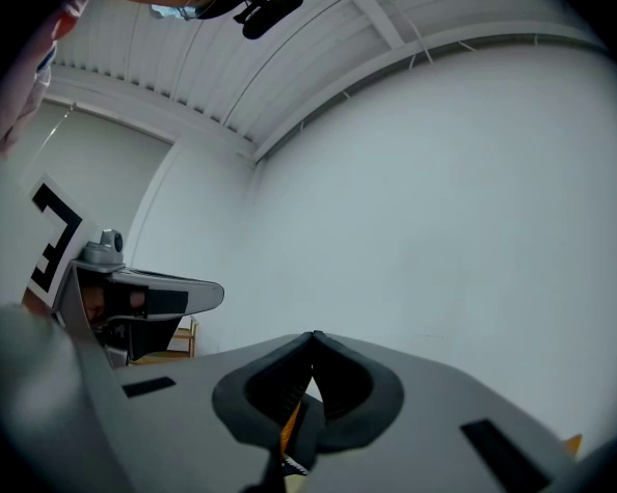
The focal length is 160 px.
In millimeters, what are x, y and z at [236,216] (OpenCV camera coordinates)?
(-786, -330, 1621)

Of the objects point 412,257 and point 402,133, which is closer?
point 412,257

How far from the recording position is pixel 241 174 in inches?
67.38

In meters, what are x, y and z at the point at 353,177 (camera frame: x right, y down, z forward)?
(0.219, -0.338, 0.717)

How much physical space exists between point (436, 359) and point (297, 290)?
0.623 m

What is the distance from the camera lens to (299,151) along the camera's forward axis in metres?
1.221

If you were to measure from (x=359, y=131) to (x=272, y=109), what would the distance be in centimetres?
98.7

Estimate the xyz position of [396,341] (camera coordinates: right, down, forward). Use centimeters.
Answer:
(26.5, 29.0, 38.9)

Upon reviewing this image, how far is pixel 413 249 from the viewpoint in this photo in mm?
439

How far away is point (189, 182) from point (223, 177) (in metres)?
0.373

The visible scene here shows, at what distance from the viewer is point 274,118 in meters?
1.308

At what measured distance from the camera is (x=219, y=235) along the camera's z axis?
4.850 ft

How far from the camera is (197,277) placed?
127.9 cm

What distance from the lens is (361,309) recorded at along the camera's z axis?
0.504 meters

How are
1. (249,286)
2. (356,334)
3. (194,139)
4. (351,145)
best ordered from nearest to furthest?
(356,334) < (351,145) < (249,286) < (194,139)

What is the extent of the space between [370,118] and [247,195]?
55.08 inches

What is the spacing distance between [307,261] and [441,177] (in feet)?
2.165

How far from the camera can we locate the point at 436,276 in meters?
0.368

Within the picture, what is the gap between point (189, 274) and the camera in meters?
1.236

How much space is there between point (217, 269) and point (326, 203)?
1.246 metres

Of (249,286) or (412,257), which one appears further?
(249,286)

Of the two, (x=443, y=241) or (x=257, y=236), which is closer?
(x=443, y=241)

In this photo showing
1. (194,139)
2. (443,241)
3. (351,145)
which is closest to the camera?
(443,241)
